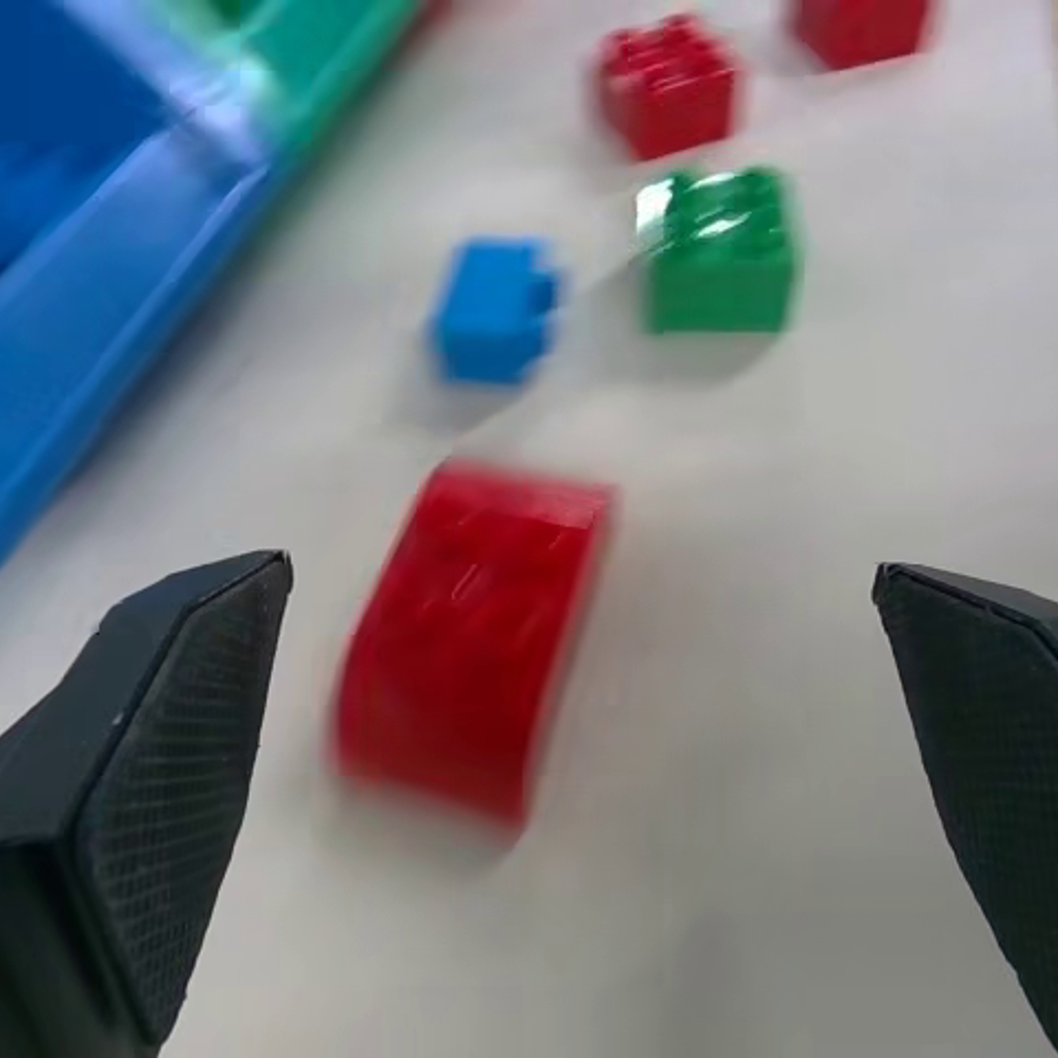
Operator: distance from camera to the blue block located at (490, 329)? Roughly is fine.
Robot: About 0.18m
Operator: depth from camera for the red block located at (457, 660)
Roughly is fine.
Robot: About 0.13m
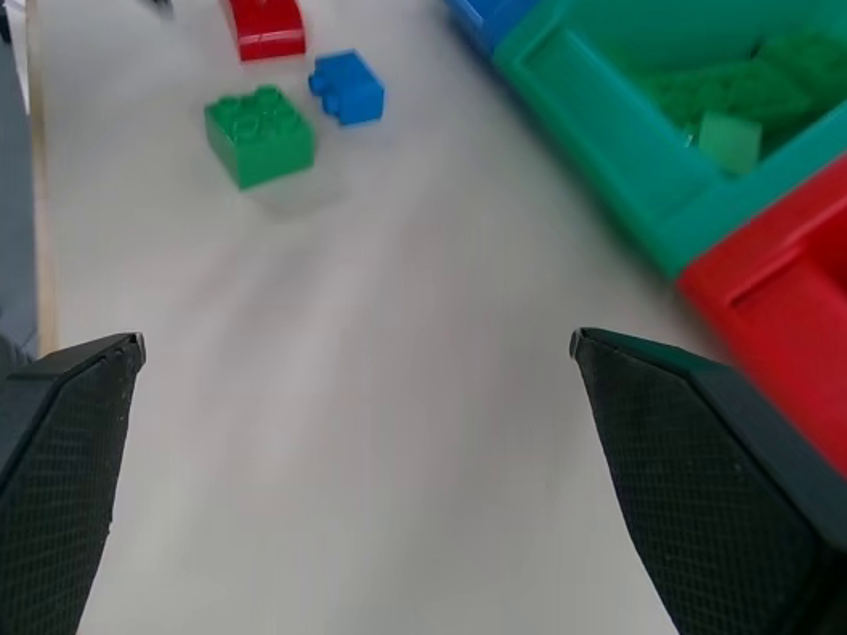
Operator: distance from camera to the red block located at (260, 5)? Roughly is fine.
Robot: About 0.30m
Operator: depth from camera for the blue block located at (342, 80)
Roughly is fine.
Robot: About 0.27m
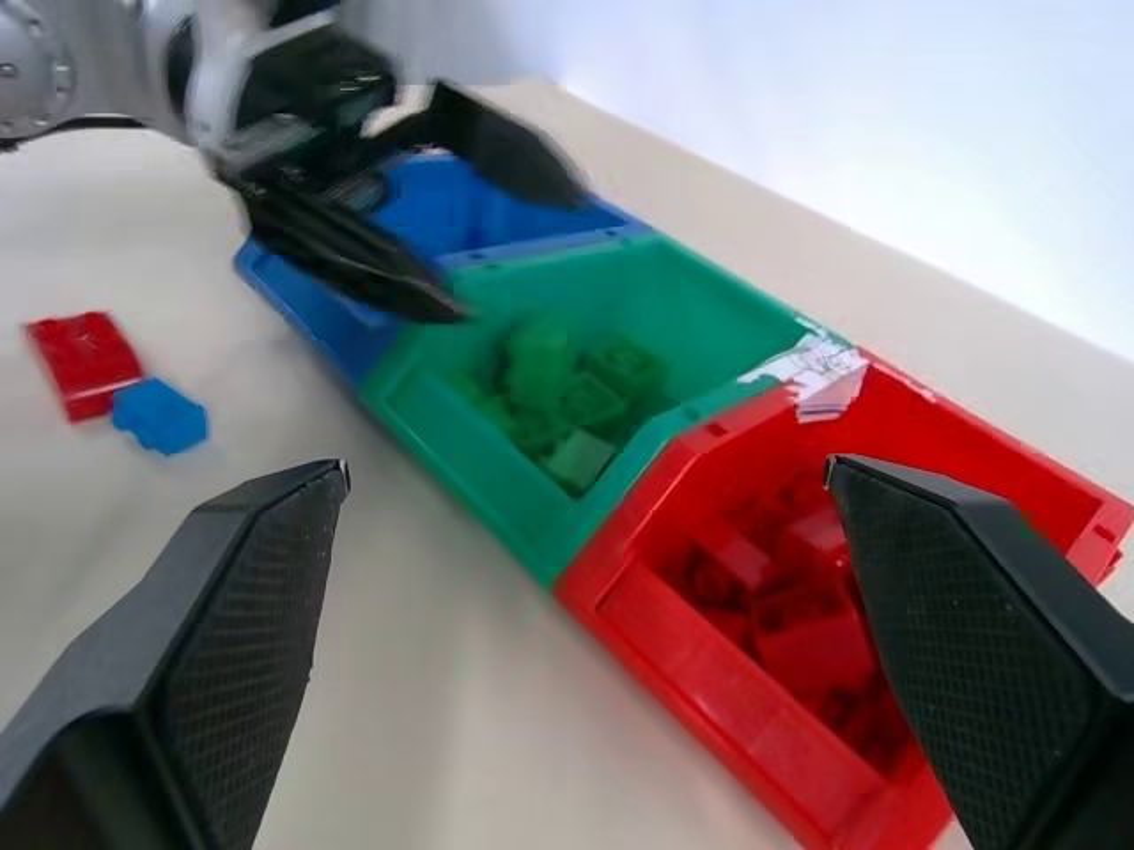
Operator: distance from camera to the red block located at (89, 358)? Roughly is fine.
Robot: About 0.29m
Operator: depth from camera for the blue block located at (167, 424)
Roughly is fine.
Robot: About 0.27m
